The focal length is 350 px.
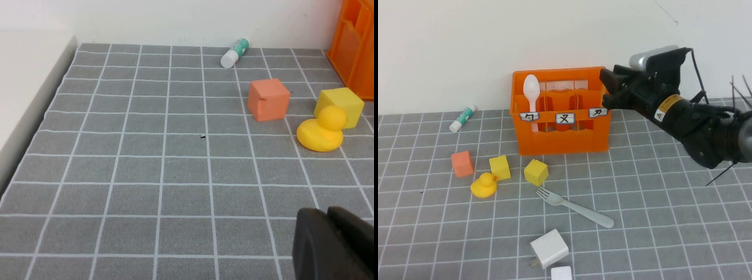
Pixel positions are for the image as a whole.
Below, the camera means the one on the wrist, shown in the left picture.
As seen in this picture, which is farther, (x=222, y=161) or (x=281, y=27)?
(x=281, y=27)

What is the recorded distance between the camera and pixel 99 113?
1.431 ft

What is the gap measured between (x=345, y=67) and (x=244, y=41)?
15.7 cm

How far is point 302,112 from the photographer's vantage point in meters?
0.446

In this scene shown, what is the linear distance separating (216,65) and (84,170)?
27.5 cm

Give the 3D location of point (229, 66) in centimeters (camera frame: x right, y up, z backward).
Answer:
(6.7, 11.7, -53.1)

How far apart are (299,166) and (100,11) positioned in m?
0.385

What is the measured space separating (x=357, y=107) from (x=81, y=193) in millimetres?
312

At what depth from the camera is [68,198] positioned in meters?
0.332

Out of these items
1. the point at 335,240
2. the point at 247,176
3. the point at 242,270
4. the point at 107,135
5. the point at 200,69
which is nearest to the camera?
the point at 335,240

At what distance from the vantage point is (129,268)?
0.918ft

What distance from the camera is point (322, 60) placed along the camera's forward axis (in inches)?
21.83

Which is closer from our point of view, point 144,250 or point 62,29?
point 144,250

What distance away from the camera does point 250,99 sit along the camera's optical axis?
0.441m

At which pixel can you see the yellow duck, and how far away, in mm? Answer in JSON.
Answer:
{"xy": [320, 132], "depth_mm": 383}

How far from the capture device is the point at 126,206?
326mm

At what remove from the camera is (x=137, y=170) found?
36.2 cm

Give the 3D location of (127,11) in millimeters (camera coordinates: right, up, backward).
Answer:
(-88, 206, -550)
